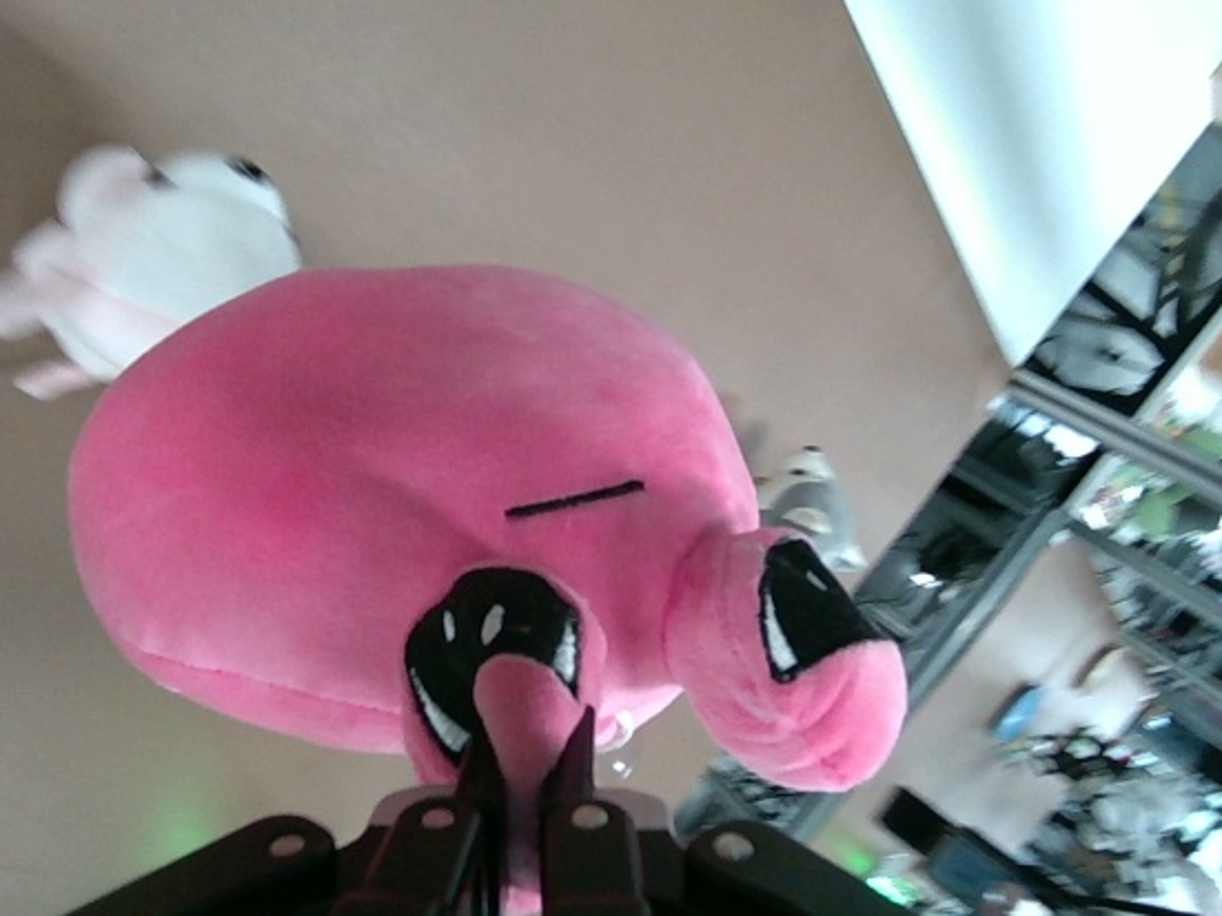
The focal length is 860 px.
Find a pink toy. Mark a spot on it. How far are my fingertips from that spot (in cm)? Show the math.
Where the fingertips would meet: pixel (534, 784), depth: about 16.4 cm
Pink toy: pixel (415, 511), depth: about 18.5 cm
Ahead = object depth - fingertip depth = 18.5 - 16.4 = 2.1 cm
Right of the fingertips: about -2.7 cm
Down from the fingertips: about -5.1 cm
Straight-line distance = sqrt(ahead^2 + right^2 + down^2) = sqrt(2.1^2 + (-2.7)^2 + (-5.1)^2) = 6.1 cm
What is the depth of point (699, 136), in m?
0.696
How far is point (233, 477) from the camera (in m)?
0.185
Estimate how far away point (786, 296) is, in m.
0.862
